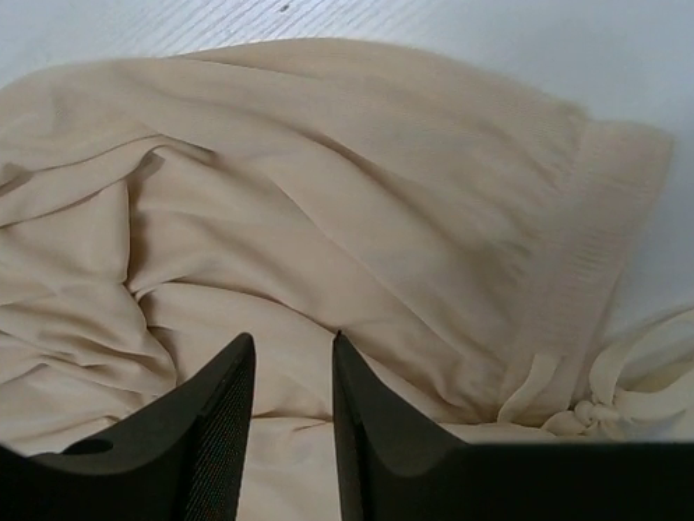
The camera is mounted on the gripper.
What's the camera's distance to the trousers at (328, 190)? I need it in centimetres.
about 25.8 centimetres
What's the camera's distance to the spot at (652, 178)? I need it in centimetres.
about 23.5 centimetres
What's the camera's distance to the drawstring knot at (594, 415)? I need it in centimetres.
about 27.5 centimetres
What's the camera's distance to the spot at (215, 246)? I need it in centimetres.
about 27.8 centimetres
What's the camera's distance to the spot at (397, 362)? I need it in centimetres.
about 28.4 centimetres
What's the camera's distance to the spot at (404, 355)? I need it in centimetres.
about 28.3 centimetres
